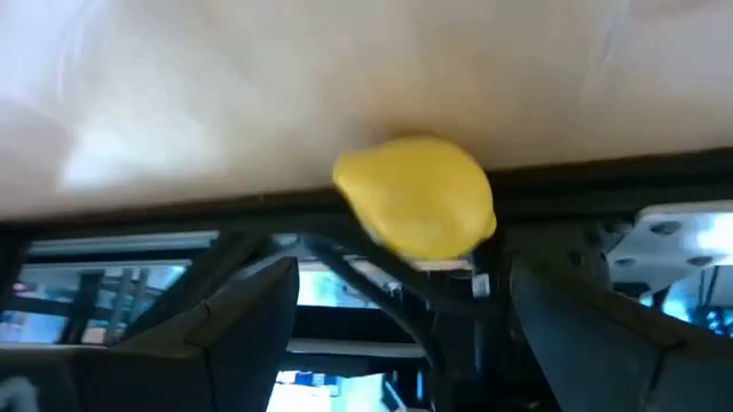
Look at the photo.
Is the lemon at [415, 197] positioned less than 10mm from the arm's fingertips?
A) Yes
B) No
B) No
